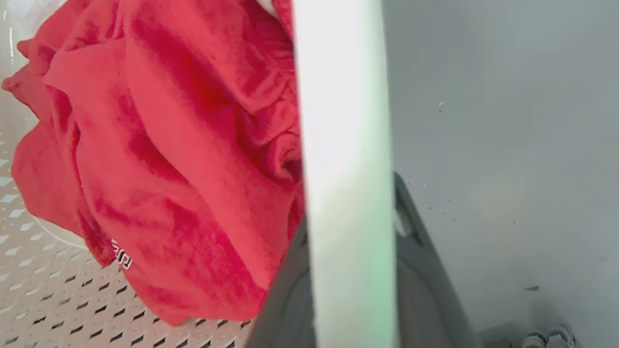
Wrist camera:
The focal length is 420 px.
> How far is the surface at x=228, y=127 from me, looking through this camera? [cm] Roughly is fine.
16 cm.
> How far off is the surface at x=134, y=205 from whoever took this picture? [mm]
189 mm.
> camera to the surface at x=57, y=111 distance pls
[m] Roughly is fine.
0.22 m.
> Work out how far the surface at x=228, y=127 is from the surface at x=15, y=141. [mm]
231 mm.
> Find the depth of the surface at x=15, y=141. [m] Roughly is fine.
0.31 m.
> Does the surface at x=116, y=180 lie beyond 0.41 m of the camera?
No.
